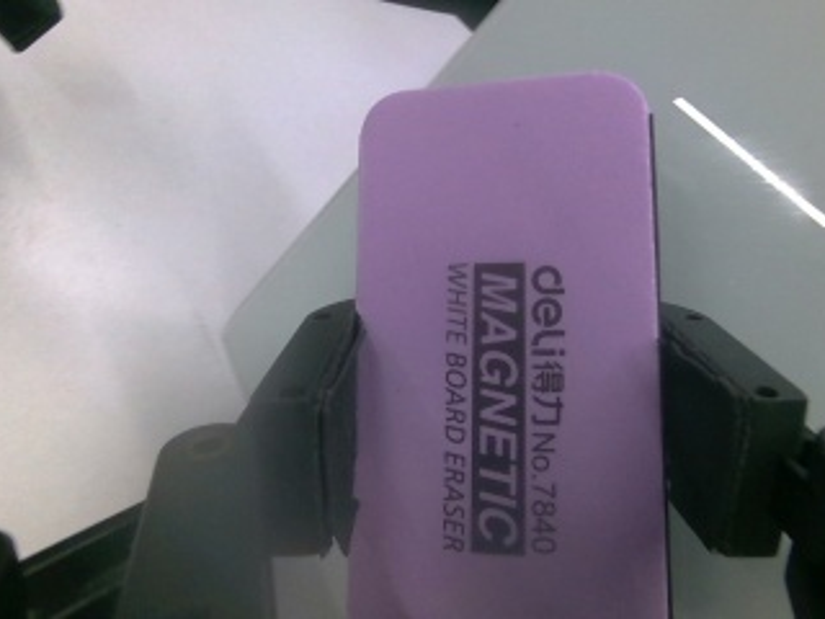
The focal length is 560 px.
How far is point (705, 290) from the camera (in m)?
0.112
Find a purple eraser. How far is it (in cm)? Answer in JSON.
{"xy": [509, 530], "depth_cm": 7.6}
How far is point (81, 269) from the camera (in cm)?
17.9
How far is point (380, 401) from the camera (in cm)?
8.3
